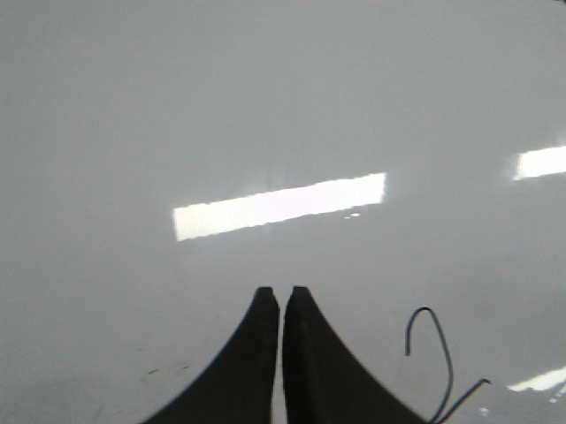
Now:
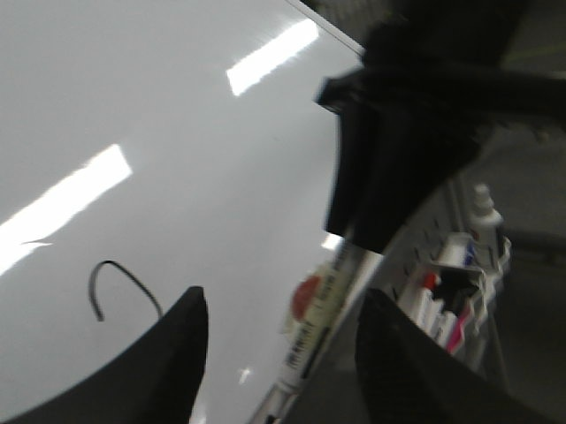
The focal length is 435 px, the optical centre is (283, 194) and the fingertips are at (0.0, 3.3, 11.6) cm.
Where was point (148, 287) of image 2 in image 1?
[449, 352]
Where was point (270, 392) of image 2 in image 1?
out of view
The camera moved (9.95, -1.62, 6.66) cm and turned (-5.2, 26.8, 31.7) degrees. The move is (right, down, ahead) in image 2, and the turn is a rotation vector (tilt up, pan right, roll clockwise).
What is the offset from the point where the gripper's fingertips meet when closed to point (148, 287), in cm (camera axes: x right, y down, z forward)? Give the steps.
Same point in image 1: (449, 352)
Lens distortion: small
Without the rotation = (449, 352) rotated by (5.2, -26.8, -31.7) degrees = (287, 252)
Disparity in x = 287 - 148 = 139 px
Pixels from centre = 287 - 283 = 4 px
Depth = (focal length * move right - pixels from centre * move ahead) / disparity = (435 * 9.95 - 4 * 6.66) / 139 = (4328.25 - 26.64) / 139 = 4301.61 / 139 = 30.9 cm
Right of the camera = (x - centre x) * depth / focal length = (148 - 283) * 30.9 / 435 = -9.6 cm
Down from the camera = (y - centre y) * depth / focal length = (287 - 194) * 30.9 / 435 = 6.6 cm
From the fingertips = (right, down, depth) - fingertips = (-9.6, 6.6, 30.9) - (0.0, 3.3, 11.6) = (-9.6, 3.3, 19.3) cm
Between the fingers? no
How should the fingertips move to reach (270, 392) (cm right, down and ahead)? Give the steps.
Same point in image 1: out of view, so can't triangulate
Depth by eye: about 29.4 cm
Right of the camera = (x - centre x) * depth / focal length = (270 - 283) * 29.4 / 435 = -0.9 cm
Down from the camera = (y - centre y) * depth / focal length = (392 - 194) * 29.4 / 435 = 13.4 cm
From the fingertips = (right, down, depth) - fingertips = (-0.9, 13.4, 29.4) - (0.0, 3.3, 11.6) = (-0.9, 10.1, 17.8) cm
Between the fingers? no
